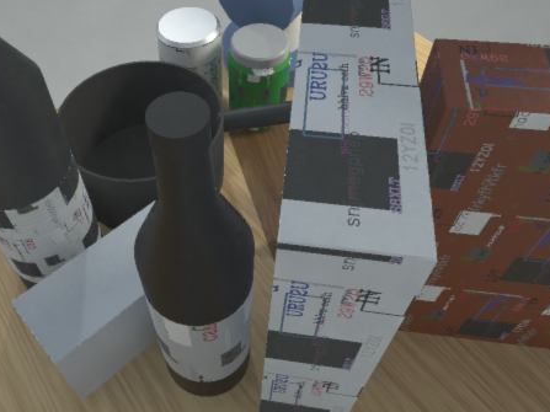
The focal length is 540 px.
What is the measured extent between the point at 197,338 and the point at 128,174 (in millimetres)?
290

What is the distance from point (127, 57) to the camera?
2.058 metres

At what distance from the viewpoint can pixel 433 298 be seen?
45.3 centimetres

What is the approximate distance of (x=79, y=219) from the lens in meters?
0.439

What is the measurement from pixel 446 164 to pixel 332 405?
0.574 feet

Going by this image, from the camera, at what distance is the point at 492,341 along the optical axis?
0.508m

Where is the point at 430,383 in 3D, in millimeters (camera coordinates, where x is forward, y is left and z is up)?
(485, -131, -151)

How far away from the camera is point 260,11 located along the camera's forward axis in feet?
1.998

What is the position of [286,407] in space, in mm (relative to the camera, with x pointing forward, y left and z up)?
(388, -6, -142)

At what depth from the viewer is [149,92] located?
604mm

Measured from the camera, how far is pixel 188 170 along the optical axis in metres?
0.252

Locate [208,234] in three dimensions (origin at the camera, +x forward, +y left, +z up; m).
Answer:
(0.292, 0.037, -0.015)

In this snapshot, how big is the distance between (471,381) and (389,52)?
0.327 m

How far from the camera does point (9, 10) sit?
2.209 m

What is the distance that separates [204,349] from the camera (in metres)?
0.375
